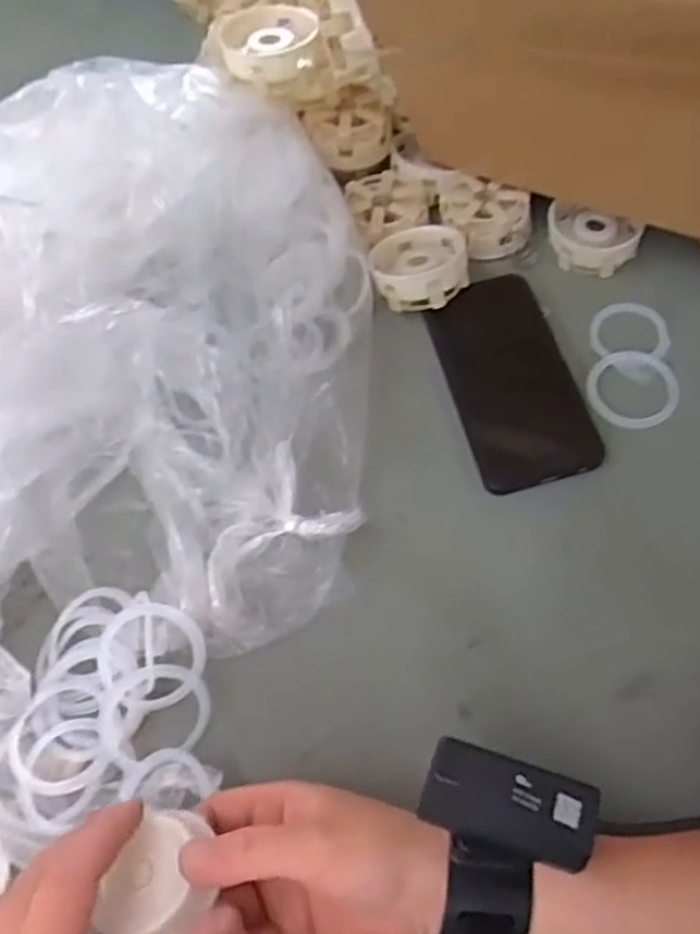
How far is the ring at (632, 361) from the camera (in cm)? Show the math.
Edges: (586, 390), (679, 390)
True span ≈ 6.1 cm
Apparent span = 679 - 586 = 93 px
Focal length ≈ 780 px
Depth = focal length * true span / apparent span = 780 * 6.1 / 93 = 51.2 cm
